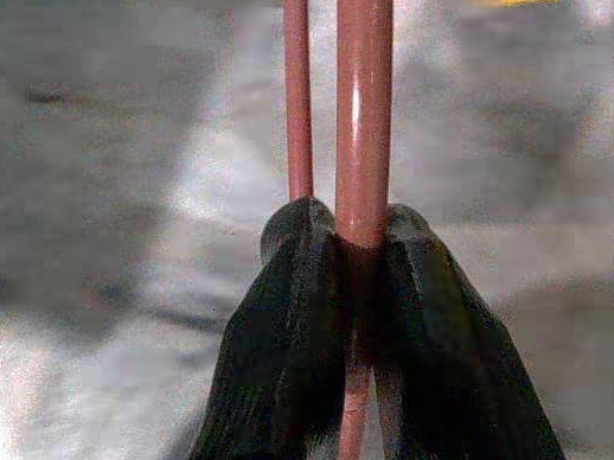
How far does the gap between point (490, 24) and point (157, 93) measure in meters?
0.594

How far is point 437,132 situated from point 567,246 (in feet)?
0.934

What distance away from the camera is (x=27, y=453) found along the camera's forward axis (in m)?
0.665

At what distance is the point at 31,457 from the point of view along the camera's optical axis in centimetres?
66.4

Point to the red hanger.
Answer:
[362, 87]

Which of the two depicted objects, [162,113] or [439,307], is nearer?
[439,307]

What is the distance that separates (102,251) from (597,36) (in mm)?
925

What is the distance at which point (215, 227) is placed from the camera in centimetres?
75.5

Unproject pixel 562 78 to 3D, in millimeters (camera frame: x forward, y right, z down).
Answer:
(813, 443, -262)

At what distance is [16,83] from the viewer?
82.2 cm

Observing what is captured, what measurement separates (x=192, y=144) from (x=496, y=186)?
508 millimetres

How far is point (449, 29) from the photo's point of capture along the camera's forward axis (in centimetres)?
82.3

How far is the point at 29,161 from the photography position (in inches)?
31.53

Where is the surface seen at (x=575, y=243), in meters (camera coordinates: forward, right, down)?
(0.790, 0.445, 0.022)

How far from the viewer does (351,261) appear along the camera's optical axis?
0.077 metres

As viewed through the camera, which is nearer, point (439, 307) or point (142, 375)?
point (439, 307)

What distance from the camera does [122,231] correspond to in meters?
0.772

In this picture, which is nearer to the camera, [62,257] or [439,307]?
[439,307]
